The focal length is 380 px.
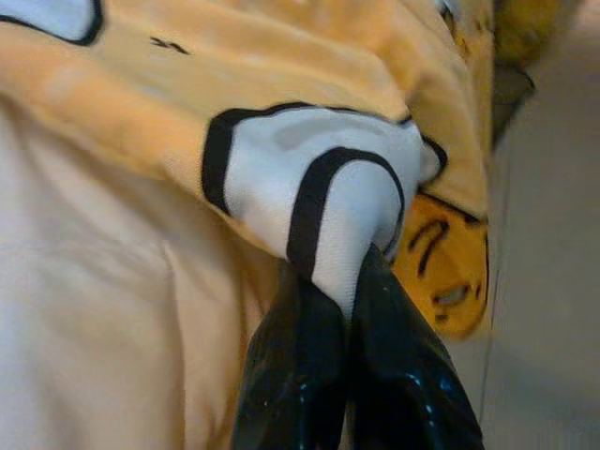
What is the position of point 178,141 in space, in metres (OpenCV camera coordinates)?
(-0.027, -0.019, 0.085)

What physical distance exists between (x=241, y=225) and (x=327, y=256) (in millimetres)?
20

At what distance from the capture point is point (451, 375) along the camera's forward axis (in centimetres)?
6.1

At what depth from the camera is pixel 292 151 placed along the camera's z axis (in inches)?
3.08

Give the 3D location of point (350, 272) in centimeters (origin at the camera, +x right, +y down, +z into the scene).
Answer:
(0.8, 0.8, 6.7)

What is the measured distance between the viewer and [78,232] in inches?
5.31

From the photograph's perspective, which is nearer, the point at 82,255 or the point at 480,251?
the point at 82,255

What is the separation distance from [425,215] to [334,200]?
25.0 cm

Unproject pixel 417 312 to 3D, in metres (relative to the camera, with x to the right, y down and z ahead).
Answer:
(0.020, 0.015, 0.066)

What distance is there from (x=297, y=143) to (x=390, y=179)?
0.023 metres

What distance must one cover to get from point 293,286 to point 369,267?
0.014 metres

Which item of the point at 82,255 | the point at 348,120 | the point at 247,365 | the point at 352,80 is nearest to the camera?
the point at 247,365

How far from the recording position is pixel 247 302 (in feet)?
0.482

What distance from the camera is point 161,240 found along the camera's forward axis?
142 mm

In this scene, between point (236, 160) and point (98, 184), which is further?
point (98, 184)

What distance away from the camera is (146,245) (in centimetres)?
14.1

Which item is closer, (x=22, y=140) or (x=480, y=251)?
(x=22, y=140)

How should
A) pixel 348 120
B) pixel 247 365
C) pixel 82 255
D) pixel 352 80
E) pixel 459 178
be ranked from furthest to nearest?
pixel 459 178, pixel 352 80, pixel 82 255, pixel 348 120, pixel 247 365

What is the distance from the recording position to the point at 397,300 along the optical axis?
2.55 inches

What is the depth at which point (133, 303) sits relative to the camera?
13.2 cm

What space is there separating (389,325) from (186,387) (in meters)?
0.100

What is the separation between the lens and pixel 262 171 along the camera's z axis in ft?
0.243
